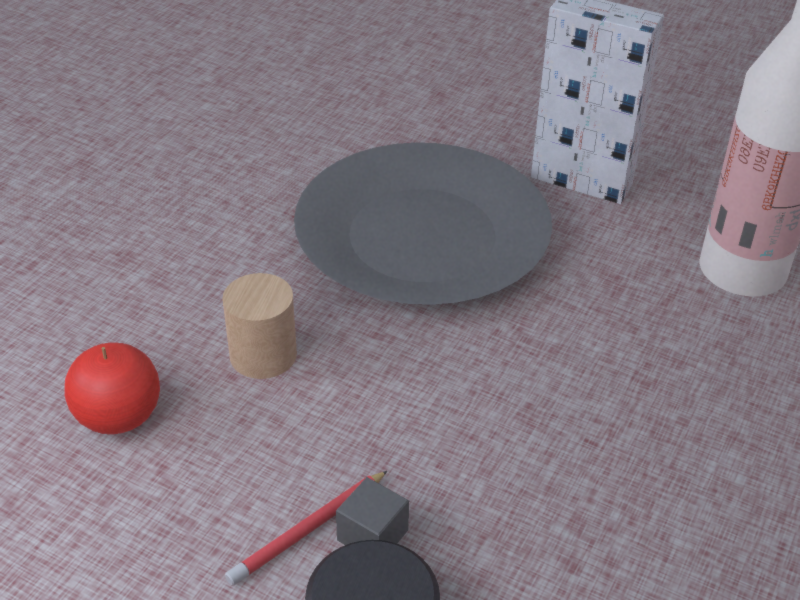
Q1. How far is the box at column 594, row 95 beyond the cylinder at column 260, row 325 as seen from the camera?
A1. 0.148 metres

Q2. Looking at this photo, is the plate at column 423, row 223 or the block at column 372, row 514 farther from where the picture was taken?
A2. the plate

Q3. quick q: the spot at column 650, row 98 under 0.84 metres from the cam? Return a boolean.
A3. false

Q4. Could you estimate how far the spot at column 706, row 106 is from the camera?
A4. 1.197 metres

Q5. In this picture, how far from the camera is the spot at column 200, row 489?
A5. 0.824 metres

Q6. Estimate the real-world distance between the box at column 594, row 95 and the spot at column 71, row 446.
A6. 0.530 metres

